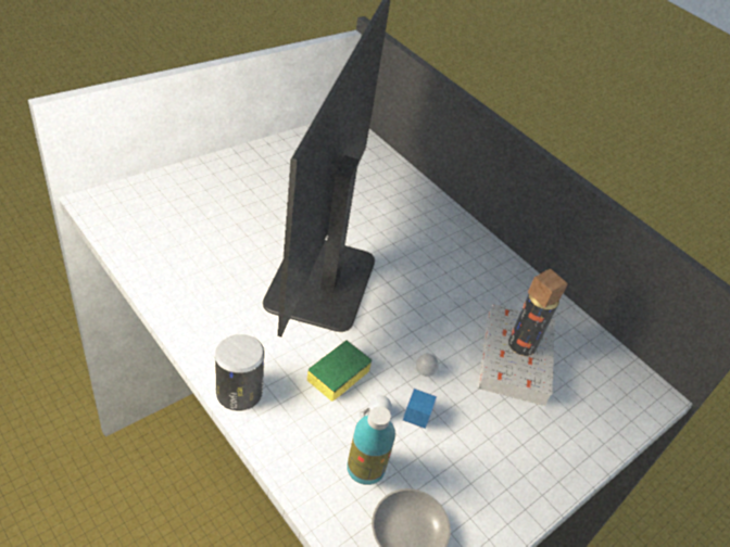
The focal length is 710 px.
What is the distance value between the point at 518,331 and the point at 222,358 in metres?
0.500

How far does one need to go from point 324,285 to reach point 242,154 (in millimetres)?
448

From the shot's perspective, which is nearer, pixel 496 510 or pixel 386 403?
pixel 496 510

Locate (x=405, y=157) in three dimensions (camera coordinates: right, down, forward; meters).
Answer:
(0.096, -0.273, 1.671)

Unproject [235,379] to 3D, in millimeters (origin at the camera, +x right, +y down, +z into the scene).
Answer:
(-192, 157, 1066)

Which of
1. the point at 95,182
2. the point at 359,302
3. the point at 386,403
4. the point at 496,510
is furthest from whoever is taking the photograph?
the point at 95,182

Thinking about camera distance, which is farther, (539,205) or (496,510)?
(539,205)

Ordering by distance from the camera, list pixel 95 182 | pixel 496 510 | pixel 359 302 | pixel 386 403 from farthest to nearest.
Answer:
1. pixel 95 182
2. pixel 359 302
3. pixel 386 403
4. pixel 496 510

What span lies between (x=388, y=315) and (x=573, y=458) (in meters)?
0.412

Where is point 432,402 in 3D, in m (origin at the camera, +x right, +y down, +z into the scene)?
(0.110, 0.208, 1.142)

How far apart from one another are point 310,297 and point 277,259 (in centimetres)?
12.2

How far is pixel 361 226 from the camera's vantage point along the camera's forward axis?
1483 millimetres

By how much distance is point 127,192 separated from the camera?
1457mm

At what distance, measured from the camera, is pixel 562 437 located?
1.173 meters

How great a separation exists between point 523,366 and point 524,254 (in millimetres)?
323

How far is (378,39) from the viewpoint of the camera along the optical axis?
1.209 metres

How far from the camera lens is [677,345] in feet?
4.075

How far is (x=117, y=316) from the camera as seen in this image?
173.5cm

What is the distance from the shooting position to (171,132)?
1485 millimetres

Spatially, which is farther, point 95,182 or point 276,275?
point 95,182

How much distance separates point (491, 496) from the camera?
1.080 metres

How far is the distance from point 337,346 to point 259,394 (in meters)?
0.158

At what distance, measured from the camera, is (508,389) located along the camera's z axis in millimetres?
1208
